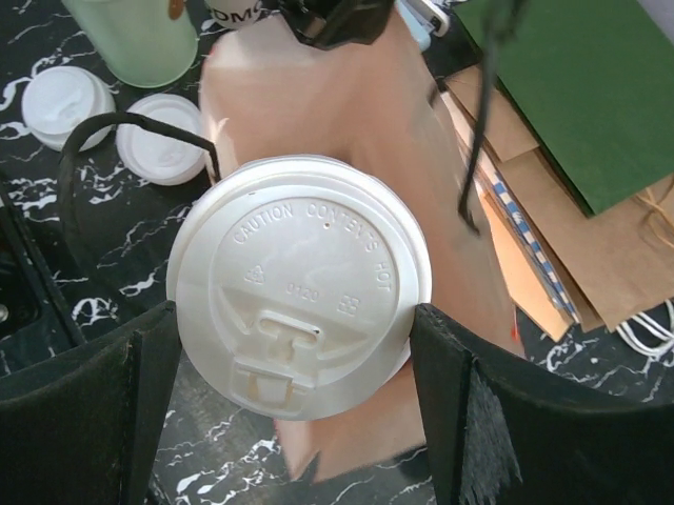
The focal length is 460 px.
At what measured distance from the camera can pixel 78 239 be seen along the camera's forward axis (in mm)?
464

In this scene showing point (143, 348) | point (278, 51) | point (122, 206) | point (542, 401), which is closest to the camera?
point (542, 401)

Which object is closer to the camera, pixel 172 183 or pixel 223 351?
pixel 223 351

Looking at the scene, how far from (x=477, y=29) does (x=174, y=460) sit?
0.544 meters

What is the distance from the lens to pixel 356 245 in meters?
0.138

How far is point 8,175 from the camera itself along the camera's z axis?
472 mm

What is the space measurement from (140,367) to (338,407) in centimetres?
6.7

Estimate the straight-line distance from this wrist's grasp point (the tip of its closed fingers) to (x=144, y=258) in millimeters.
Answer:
371

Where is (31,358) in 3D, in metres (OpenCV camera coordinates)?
(-0.309, 0.107, 0.444)

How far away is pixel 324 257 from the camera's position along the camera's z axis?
0.454ft

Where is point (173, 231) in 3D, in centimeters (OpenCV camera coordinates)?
(-17.3, -2.2, 47.6)

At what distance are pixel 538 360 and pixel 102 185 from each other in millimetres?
499

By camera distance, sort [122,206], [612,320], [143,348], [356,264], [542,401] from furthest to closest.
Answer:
[122,206] → [612,320] → [356,264] → [143,348] → [542,401]

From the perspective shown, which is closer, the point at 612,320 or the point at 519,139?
the point at 612,320

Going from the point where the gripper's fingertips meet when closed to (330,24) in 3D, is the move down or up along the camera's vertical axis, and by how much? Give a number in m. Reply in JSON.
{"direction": "up", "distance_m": 0.121}

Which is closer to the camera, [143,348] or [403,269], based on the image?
[143,348]

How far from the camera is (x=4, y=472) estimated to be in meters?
0.060

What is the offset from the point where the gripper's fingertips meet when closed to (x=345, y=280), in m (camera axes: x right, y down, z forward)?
(0.016, -0.011, -0.008)

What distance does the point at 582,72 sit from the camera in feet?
1.630

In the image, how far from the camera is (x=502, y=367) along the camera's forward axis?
9.0 cm

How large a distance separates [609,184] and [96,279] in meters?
0.527

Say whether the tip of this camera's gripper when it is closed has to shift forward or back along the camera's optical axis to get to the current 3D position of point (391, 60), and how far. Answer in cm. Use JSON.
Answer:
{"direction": "forward", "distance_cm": 9.5}

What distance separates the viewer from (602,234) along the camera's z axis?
46.5 centimetres

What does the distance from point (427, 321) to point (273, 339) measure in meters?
0.049

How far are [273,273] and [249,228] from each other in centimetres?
1.5

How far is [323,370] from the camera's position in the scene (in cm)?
14.6

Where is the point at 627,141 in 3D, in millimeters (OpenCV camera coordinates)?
(298, -114, 479)
